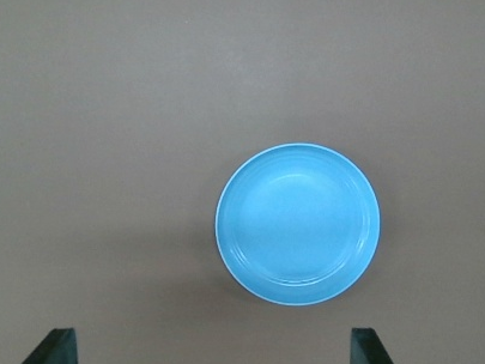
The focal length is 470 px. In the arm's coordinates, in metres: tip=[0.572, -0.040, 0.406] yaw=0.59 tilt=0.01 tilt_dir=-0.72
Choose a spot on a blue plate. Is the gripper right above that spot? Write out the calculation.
Blue plate: at (297, 211)
Going straight down, the gripper lands at: (235, 184)
Offset right in the image ≈ 0.074 m
Offset up in the image ≈ -0.036 m
Image right, in the arm's axes = (cos(yaw), sin(yaw)) = (cos(0.59), sin(0.59)) = (0.831, 0.556)
Image up, in the arm's axes = (-sin(yaw), cos(yaw)) = (-0.556, 0.831)
Move = offset right · image right + offset up · image up = 0.074 · (0.831, 0.556) + (-0.036) · (-0.556, 0.831) = (0.082, 0.011) m
Goal = tip + move = (0.572, -0.040) + (0.082, 0.011) = (0.654, -0.029) m
Distance to move = √(0.082² + 0.011²) = 0.083 m
Lined up (within 0.02 m)? 0.083 ≥ 0.02, so no
